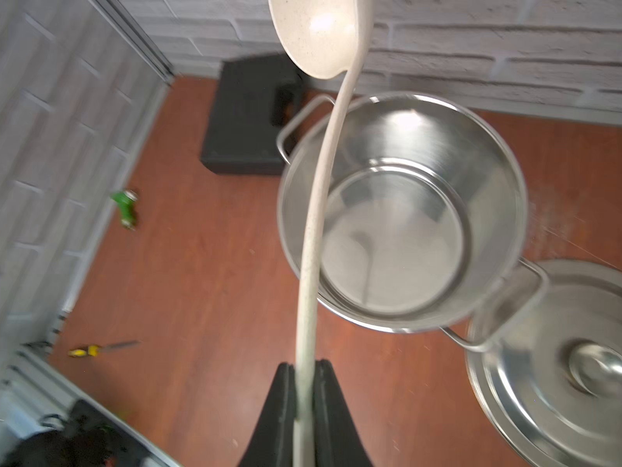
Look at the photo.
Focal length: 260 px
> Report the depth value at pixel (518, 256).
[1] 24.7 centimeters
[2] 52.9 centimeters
[1]
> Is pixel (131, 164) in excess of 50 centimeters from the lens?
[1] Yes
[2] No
[1]
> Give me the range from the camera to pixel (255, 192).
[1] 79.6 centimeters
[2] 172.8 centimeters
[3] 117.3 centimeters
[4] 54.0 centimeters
[4]
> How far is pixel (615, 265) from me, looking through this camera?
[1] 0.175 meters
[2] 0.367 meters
[2]
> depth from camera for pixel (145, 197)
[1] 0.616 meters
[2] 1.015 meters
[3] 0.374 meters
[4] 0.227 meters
[1]
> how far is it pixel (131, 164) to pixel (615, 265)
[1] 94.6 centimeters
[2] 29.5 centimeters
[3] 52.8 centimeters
[1]
